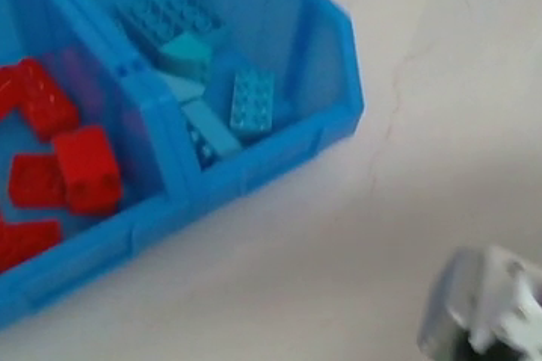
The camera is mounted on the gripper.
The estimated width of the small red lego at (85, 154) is 3 centimetres.
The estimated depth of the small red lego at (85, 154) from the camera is 37 centimetres.
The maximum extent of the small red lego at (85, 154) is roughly 6 centimetres.
